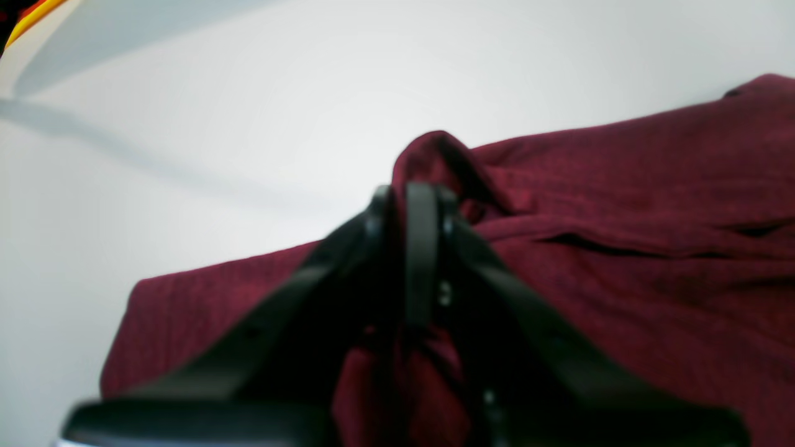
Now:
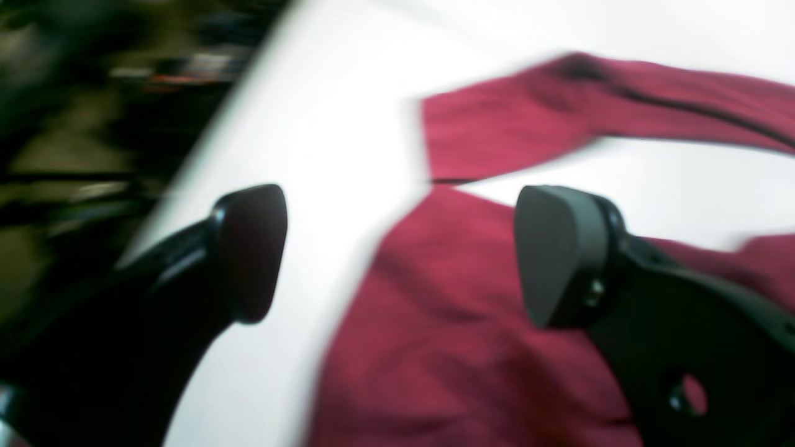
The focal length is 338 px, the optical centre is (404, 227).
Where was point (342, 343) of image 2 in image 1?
out of view
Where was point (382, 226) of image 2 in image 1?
out of view
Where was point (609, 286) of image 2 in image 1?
on the gripper
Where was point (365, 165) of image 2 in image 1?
[26, 362]
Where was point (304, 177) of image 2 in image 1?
out of view
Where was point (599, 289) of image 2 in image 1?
on the gripper
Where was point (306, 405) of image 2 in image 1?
out of view
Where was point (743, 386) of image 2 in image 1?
on the gripper
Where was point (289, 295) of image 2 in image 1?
out of view
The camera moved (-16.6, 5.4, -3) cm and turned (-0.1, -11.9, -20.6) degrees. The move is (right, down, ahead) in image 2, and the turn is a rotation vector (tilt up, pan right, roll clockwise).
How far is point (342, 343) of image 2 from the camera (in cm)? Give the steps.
Same point in image 1: out of view, so can't triangulate
Estimated depth ≈ 20.7 cm
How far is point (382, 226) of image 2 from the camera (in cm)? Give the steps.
Same point in image 1: out of view, so can't triangulate
Estimated depth ≈ 24.1 cm
